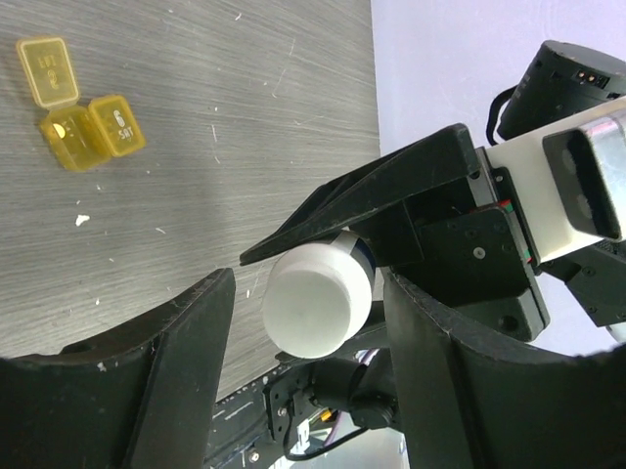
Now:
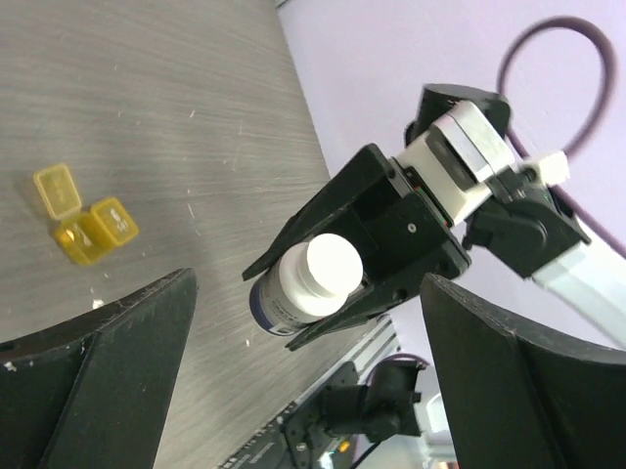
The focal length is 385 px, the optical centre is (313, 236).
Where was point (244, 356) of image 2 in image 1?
[240, 307]
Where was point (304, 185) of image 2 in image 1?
[348, 131]
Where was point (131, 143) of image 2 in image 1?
[157, 34]
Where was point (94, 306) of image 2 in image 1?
[77, 221]
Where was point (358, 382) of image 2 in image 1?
[355, 354]
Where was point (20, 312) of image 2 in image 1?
out of view
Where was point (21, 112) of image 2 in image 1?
out of view
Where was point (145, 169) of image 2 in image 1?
[168, 71]
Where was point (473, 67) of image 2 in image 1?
[585, 32]
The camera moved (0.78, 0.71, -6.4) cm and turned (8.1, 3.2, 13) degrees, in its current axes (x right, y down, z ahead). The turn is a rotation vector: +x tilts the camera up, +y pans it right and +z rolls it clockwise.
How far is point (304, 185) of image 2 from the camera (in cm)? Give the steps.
In image 1: (348, 131)
Lens distortion: small
With the camera's turn undone = (348, 131) rotated by (-8.1, -3.2, -13) degrees = (308, 185)
Disparity in x = 308 - 304 = 4 px, too small to triangulate
Depth ~ 67.6 cm
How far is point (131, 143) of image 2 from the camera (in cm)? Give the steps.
In image 1: (157, 34)
Lens distortion: small
With the camera's turn undone = (157, 34) rotated by (-8.1, -3.2, -13) degrees = (106, 135)
Disparity in x = 106 - 131 = -25 px
Pixels from centre = 106 - 313 = -207 px
Depth = (focal length * move right - pixels from centre * move ahead) / disparity = (385 * 0.78 - (-207) * (-6.4)) / (-25) = (300.3 - 1324.8) / (-25) = -1024.5 / (-25) = 41.0 cm
